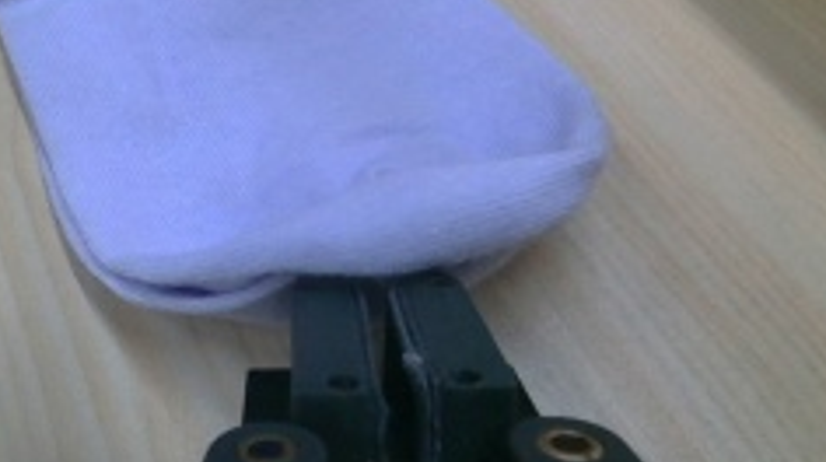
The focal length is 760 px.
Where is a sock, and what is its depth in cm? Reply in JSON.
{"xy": [306, 117], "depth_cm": 11.8}
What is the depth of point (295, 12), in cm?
13.3
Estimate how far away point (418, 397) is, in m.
0.075
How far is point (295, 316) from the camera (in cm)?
8.6
